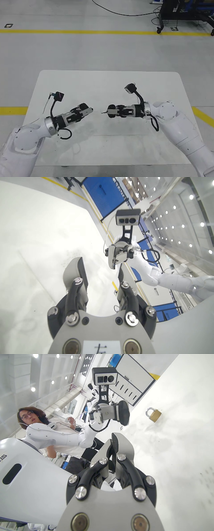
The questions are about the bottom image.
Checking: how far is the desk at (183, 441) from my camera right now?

About 0.21 metres

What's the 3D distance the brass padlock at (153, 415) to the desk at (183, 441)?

About 0.16 metres

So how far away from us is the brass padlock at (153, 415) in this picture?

About 0.32 metres

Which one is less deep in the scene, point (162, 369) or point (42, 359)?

Point (162, 369)

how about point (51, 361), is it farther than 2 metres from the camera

Yes

